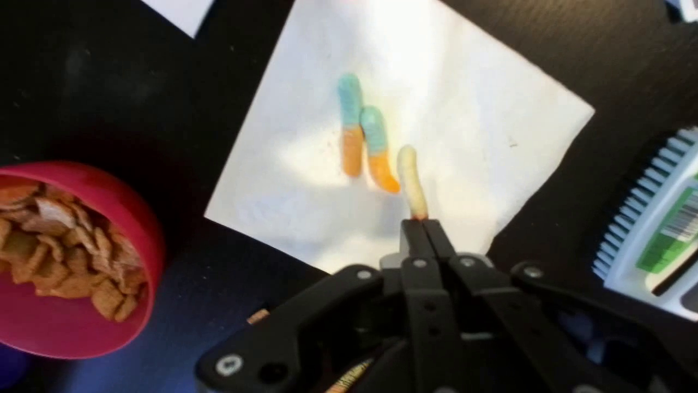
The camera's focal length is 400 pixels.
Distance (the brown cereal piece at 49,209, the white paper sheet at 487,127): 24 centimeters
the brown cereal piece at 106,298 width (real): 2 centimeters
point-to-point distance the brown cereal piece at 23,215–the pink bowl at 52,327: 7 centimeters
